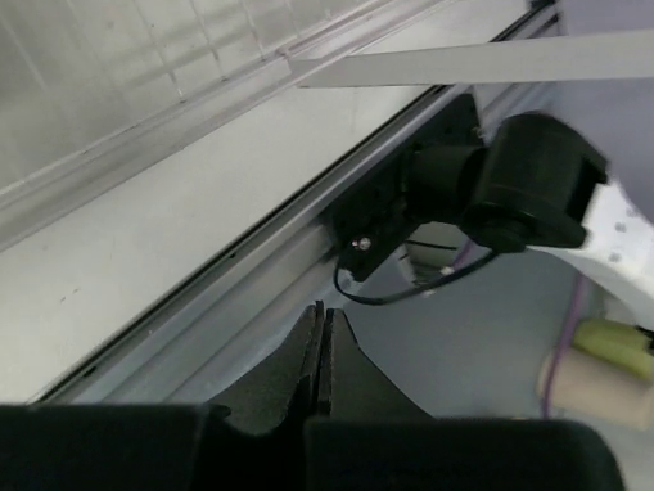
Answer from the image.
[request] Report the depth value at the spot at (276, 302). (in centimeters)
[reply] 35.7cm
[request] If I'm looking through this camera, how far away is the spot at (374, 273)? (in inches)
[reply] 16.5in
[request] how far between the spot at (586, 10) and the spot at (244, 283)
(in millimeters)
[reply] 474mm
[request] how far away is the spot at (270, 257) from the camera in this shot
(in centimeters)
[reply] 34.7cm
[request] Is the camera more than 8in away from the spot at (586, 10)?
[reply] Yes
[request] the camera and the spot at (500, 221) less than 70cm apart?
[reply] Yes
